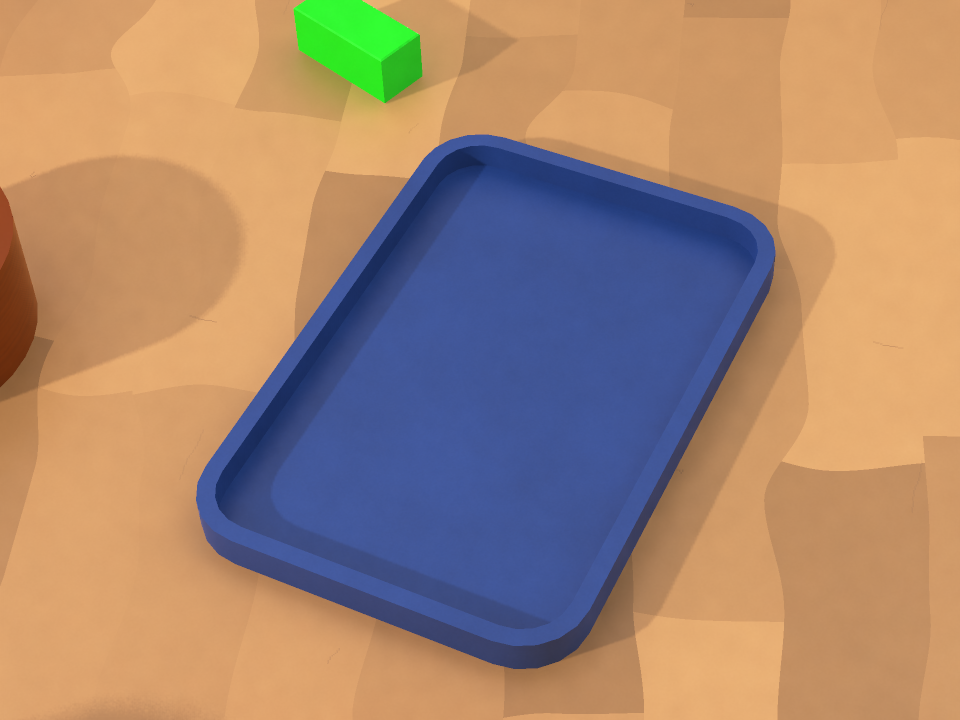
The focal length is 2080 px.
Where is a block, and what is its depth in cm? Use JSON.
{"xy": [360, 45], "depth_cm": 88.3}
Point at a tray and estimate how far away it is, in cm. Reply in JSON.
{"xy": [491, 399], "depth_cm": 77.9}
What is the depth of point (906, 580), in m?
0.723
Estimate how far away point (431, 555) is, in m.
0.733
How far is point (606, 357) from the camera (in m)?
0.791
